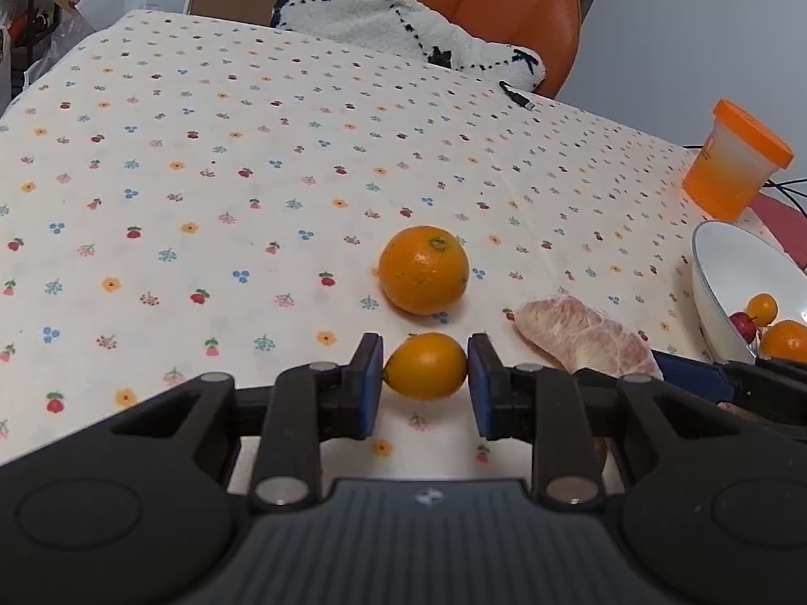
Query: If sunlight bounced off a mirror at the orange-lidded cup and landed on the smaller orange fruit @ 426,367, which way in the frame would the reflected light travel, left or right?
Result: Left
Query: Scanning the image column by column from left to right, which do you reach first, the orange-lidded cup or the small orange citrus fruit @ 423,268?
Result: The small orange citrus fruit
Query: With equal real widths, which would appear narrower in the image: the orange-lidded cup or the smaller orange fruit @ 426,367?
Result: The orange-lidded cup
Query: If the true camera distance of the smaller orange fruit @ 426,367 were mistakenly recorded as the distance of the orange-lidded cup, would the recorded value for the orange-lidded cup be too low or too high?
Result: Too low
